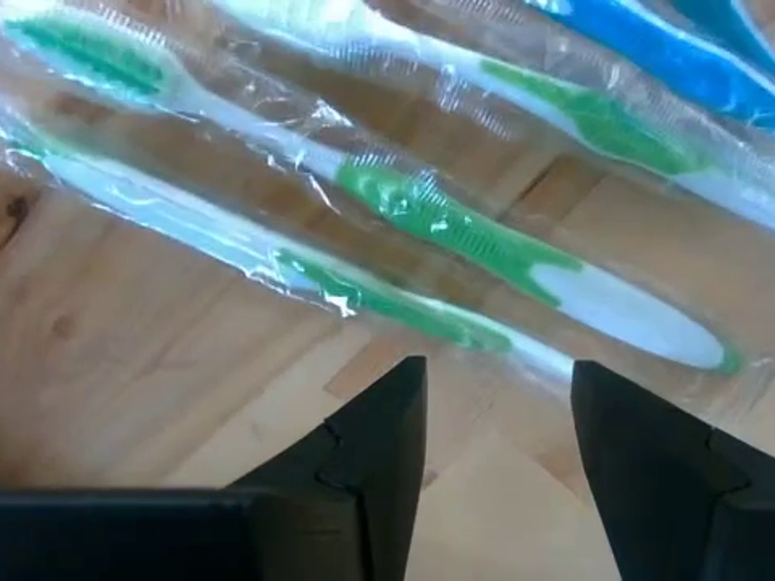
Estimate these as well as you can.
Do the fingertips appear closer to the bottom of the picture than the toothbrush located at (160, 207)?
Yes.
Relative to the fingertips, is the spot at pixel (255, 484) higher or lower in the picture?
In the picture, the spot at pixel (255, 484) appears lower than the fingertips.
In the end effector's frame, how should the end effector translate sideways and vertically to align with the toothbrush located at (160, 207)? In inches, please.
Shift 2.9 inches to the left and 1.4 inches up.
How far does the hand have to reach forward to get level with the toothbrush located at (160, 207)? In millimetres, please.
Around 15 millimetres forward.
